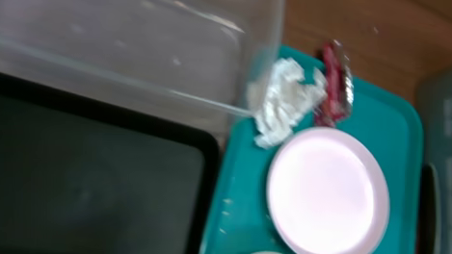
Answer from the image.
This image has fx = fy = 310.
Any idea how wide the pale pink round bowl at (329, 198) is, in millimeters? 188 millimeters
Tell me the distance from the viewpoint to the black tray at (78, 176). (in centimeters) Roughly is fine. 34 centimeters
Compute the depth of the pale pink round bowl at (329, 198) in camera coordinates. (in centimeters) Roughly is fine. 43 centimeters
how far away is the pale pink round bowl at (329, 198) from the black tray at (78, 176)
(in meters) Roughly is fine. 0.31 meters
